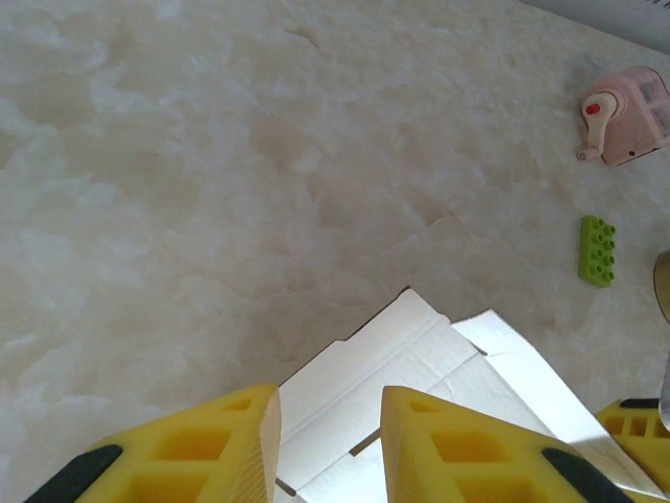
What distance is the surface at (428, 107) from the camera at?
35.0 centimetres
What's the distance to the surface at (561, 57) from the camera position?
44.9 centimetres
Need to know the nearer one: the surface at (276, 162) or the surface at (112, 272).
The surface at (112, 272)
